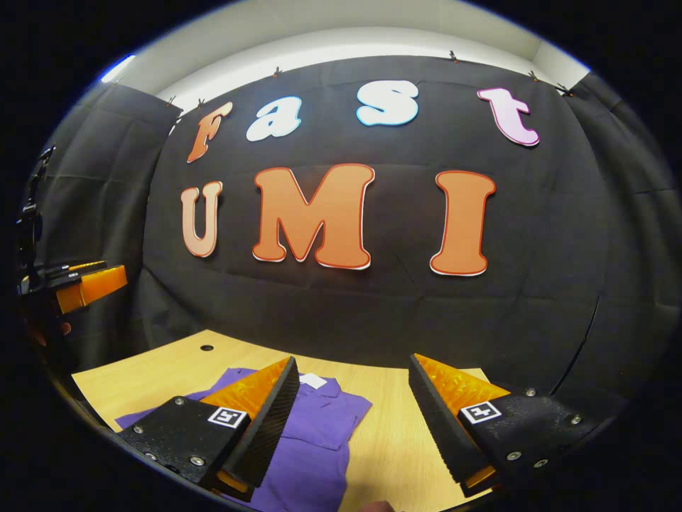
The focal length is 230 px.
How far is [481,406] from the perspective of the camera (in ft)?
0.204

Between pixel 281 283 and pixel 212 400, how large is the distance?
24.03 inches

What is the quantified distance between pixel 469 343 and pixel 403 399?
28.2cm

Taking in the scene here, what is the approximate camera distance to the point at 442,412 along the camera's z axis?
0.071 meters

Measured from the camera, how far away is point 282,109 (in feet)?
1.974

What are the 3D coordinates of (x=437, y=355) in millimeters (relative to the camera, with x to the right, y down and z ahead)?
(308, 358, 615)

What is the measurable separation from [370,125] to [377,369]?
849mm

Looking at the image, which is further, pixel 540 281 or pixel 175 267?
pixel 175 267

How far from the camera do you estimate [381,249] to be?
574 mm

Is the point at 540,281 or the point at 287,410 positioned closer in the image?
the point at 287,410

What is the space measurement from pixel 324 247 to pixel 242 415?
1.815ft

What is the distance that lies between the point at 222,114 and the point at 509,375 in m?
1.594

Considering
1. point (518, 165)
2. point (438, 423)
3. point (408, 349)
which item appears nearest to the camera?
point (438, 423)

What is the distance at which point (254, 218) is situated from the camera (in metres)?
0.662

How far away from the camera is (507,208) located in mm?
468

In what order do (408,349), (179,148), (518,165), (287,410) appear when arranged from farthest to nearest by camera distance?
1. (179,148)
2. (408,349)
3. (518,165)
4. (287,410)

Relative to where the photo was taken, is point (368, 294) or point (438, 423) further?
point (368, 294)

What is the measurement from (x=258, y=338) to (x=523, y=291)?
0.913 meters

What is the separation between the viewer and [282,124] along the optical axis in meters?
0.607

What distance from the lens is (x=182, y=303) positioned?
0.844 m

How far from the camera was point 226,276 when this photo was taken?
73.4cm

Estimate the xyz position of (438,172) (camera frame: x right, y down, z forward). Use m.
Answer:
(0.245, -0.241, 0.502)

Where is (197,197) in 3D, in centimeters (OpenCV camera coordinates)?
(-54.7, -25.7, 71.8)
